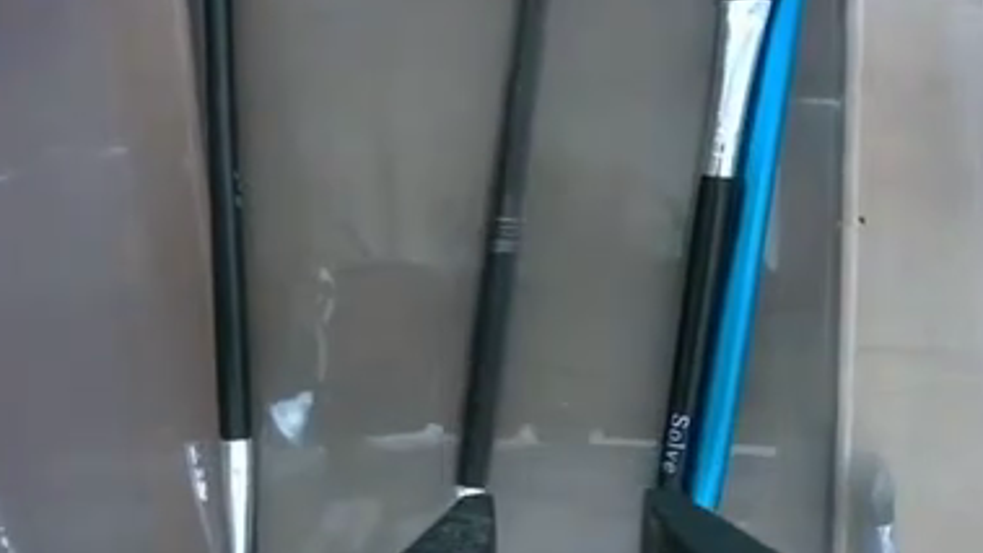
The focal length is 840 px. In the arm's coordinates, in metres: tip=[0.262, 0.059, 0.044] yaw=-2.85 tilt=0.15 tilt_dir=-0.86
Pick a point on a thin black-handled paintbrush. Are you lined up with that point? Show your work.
Thin black-handled paintbrush: at (488, 349)
Where the gripper would land: (563, 411)
Error right in the image ≈ -0.015 m
Error up in the image ≈ 0.012 m
Image right, in the arm's axes = (cos(yaw), sin(yaw)) = (cos(-2.85), sin(-2.85)) = (-0.958, -0.287)
Image up, in the arm's axes = (-sin(yaw), cos(yaw)) = (0.287, -0.958)
Move = error right × image right + error up × image up = -0.015 × (-0.958, -0.287) + 0.012 × (0.287, -0.958) = (0.018, -0.007) m
New position = tip + move = (0.262, 0.059) + (0.018, -0.007) = (0.280, 0.052) m
Distance to move = √(0.018² + (-0.007)²) = 0.019 m
Lined up (within 0.02 m)? 0.019 < 0.02, so yes
